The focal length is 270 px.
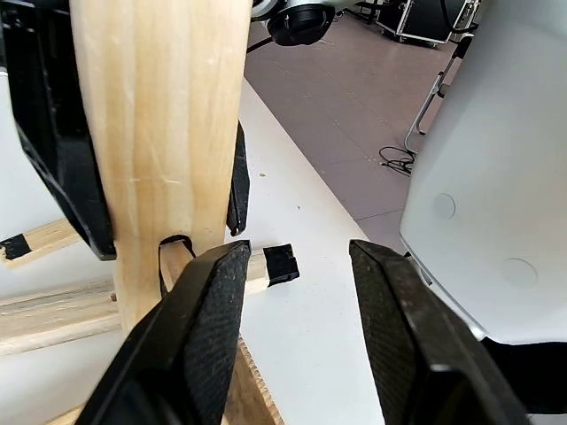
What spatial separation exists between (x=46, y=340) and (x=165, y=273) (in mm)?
132

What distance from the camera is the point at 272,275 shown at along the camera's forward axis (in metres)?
0.233

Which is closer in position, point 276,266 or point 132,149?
point 132,149

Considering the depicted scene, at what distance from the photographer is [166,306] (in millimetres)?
61

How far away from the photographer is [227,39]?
0.246 feet

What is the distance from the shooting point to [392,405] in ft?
0.210

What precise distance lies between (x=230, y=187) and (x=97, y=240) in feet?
0.161

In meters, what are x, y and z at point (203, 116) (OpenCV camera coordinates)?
(-0.028, -0.035, 0.084)

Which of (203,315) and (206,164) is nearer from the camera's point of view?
(203,315)

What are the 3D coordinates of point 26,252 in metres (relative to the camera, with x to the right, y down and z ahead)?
(-0.204, 0.018, 0.205)

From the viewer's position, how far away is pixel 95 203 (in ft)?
0.281

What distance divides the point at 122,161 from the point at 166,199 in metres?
0.018

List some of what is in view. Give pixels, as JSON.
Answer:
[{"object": "black cable", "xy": [394, 158]}, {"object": "grey floor", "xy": [355, 96]}]

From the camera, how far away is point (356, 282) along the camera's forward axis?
90mm

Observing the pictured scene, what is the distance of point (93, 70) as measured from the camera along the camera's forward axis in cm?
6.9

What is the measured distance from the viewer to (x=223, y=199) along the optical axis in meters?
0.104

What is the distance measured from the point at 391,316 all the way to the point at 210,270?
4.6cm

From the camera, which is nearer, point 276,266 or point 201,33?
point 201,33
